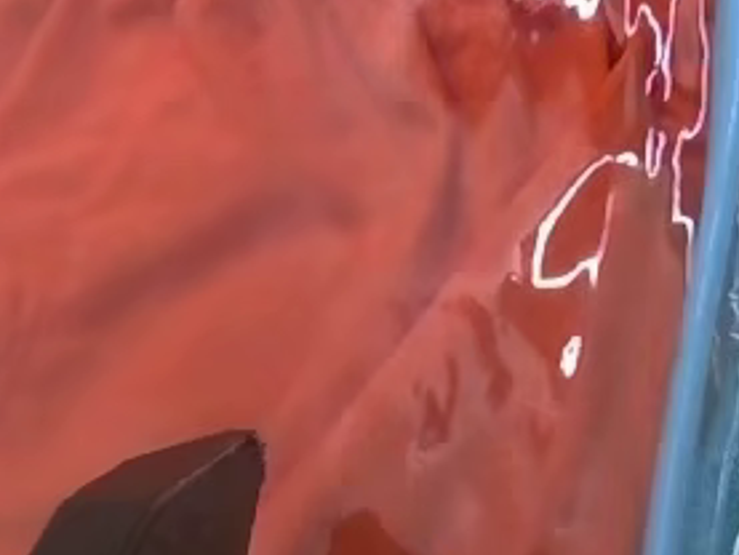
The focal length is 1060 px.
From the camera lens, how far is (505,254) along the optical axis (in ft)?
0.393

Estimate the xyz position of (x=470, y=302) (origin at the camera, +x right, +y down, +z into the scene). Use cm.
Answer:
(1.1, 0.3, 11.8)

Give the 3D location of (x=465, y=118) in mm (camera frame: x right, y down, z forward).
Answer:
(12, -19, 133)

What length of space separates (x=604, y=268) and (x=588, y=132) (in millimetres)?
19

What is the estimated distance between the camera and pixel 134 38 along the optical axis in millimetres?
146

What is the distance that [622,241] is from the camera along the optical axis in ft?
0.379

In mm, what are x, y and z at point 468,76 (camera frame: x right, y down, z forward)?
(13, -25, 136)

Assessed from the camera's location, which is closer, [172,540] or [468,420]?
[172,540]

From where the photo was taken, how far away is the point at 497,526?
10.4cm

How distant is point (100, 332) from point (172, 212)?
1.7 cm

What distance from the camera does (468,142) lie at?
131 mm

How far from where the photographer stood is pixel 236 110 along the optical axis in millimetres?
140

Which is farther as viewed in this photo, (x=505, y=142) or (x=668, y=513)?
(x=505, y=142)

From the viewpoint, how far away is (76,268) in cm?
13.2

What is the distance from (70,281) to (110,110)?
2.4cm

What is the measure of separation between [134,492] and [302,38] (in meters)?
0.080

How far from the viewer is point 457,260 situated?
12.3 cm

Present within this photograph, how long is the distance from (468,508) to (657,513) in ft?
0.070

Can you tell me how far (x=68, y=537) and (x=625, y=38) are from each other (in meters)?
0.090

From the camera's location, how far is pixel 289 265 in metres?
0.129

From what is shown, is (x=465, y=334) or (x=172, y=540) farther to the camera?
(x=465, y=334)
